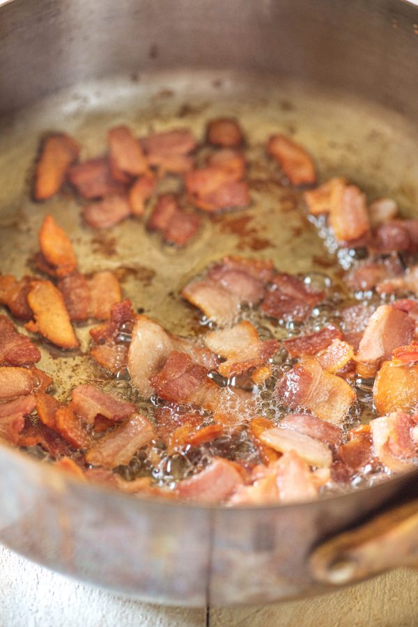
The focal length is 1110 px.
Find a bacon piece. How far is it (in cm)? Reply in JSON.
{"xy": [315, 391], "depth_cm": 43.7}
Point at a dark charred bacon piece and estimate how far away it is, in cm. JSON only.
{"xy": [53, 164], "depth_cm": 52.3}
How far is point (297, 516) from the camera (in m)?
0.339
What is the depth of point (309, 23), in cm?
52.0
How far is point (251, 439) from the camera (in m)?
0.425
